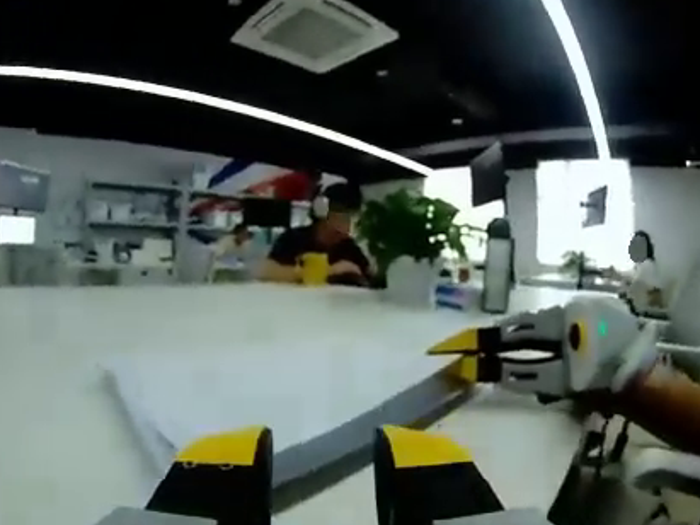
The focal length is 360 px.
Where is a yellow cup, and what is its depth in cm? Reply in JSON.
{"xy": [314, 263], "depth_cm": 134.6}
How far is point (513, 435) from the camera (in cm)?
21.5
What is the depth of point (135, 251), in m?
4.628
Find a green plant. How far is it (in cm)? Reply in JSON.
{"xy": [416, 227], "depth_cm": 90.3}
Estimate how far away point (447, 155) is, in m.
5.462
